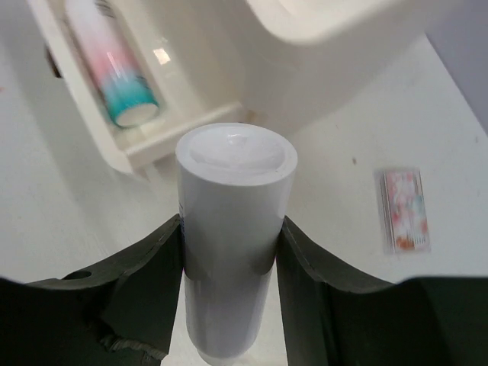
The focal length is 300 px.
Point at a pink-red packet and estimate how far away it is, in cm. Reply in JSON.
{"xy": [402, 210], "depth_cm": 41.1}
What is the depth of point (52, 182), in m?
0.364
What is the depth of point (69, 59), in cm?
24.7
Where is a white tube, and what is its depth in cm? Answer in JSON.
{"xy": [231, 220], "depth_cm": 10.5}
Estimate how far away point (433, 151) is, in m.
0.431
